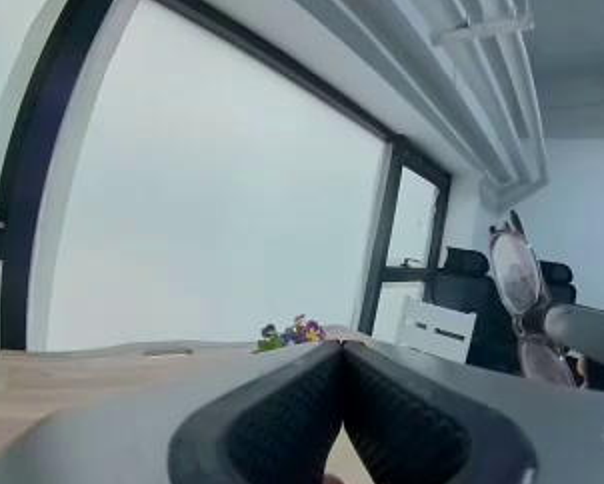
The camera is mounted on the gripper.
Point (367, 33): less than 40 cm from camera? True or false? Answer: false
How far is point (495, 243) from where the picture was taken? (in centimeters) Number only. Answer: 18.2
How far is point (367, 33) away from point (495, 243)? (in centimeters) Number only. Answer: 120.2
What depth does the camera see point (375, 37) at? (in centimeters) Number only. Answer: 106.6
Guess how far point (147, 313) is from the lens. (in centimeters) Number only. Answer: 102.6
